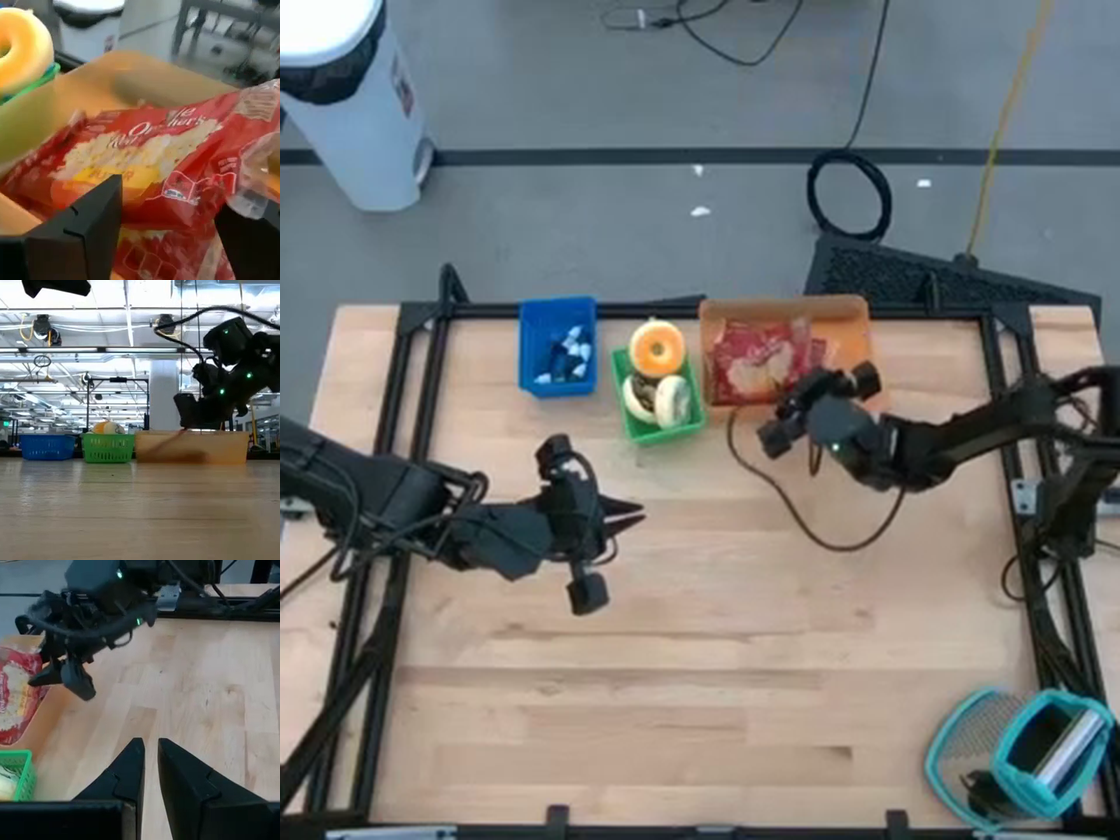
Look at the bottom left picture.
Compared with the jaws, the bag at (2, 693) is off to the left.
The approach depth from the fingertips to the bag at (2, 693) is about 290 millimeters.
